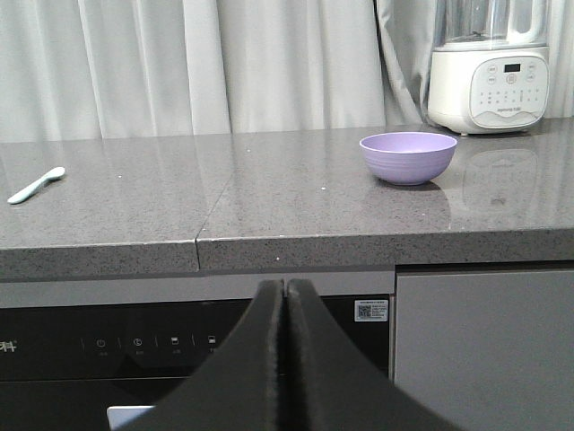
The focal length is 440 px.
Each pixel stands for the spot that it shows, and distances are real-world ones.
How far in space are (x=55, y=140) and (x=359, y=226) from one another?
939mm

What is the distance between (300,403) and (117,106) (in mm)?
1150

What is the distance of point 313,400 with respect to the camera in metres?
0.068

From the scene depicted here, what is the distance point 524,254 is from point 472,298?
0.078m

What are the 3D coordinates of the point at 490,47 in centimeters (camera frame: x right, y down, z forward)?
(38.6, -29.3, 86.2)

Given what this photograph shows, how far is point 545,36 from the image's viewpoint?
0.871 m

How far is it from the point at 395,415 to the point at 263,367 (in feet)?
0.077

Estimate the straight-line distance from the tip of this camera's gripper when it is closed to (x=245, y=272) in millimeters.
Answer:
412

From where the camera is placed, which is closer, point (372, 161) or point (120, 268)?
point (120, 268)

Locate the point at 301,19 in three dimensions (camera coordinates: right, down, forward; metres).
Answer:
(0.034, -0.421, 1.043)

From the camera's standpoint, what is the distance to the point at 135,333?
57.1 centimetres

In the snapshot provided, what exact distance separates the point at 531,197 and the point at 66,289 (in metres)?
0.586

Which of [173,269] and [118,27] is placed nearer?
[173,269]

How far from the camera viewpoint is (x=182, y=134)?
1132mm

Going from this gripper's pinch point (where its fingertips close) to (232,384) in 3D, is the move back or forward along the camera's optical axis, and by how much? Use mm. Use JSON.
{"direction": "back", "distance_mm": 50}

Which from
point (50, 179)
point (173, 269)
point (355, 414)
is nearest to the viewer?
point (355, 414)

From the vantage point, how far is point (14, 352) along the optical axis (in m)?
0.587

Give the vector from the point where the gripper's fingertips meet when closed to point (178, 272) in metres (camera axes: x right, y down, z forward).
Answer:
(-0.126, 0.053, 0.405)

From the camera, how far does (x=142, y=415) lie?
0.061 m

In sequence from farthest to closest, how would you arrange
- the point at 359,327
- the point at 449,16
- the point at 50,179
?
the point at 449,16 → the point at 50,179 → the point at 359,327

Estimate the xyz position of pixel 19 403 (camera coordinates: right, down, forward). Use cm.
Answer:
(-36.6, 27.6, 61.7)

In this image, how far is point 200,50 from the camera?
1051mm

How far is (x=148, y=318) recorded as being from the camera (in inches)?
22.18

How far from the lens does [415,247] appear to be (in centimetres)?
50.0

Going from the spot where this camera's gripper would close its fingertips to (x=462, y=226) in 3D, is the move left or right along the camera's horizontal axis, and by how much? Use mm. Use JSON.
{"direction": "right", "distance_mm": 195}

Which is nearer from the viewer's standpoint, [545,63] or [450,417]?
[450,417]

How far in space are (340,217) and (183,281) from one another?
0.203 m
